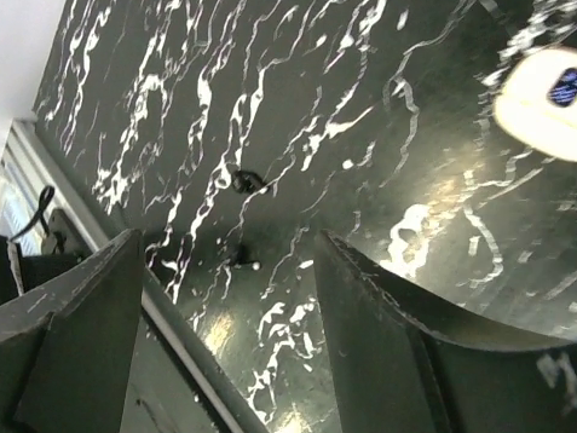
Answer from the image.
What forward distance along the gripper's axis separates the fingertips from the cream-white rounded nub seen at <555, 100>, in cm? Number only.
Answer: 8.4
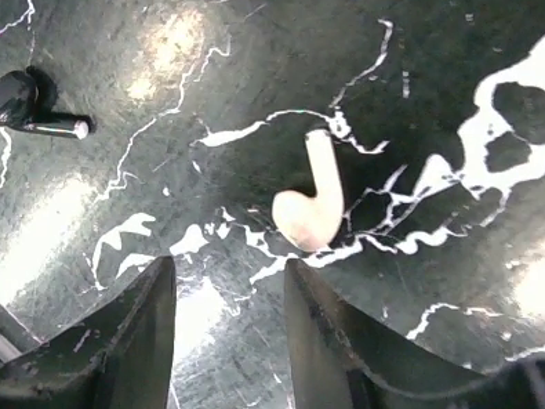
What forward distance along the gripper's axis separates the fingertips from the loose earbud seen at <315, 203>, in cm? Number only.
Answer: 1.3
